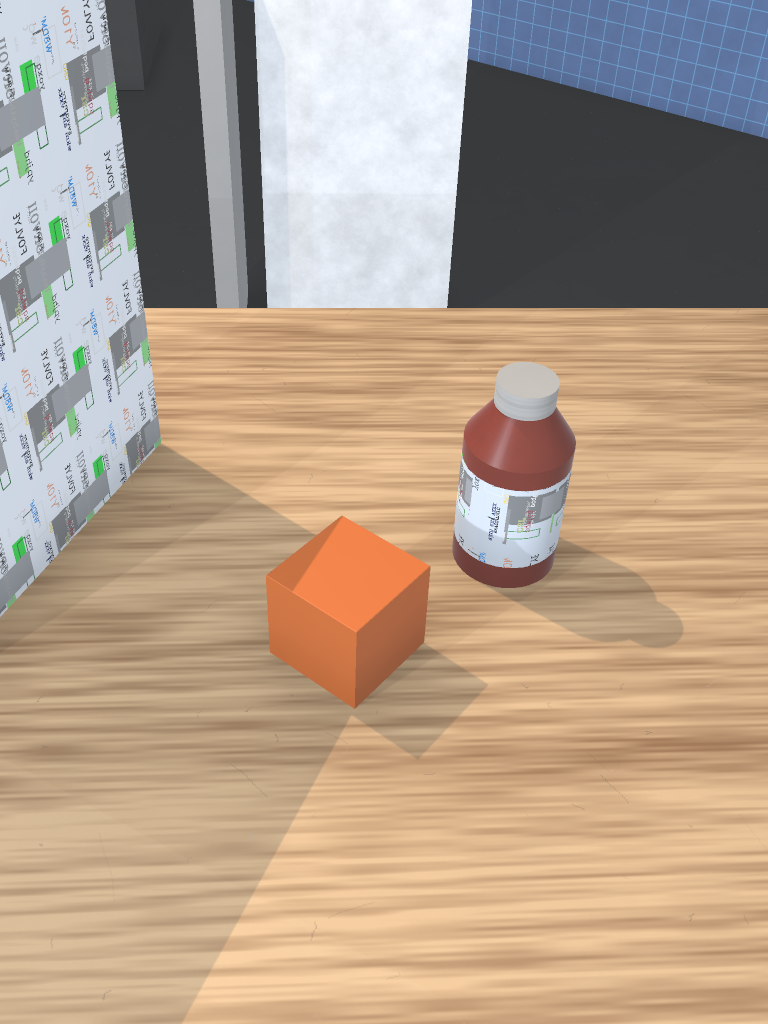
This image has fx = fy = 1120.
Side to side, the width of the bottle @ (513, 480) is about 2 inches.
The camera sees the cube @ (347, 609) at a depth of 20 inches.
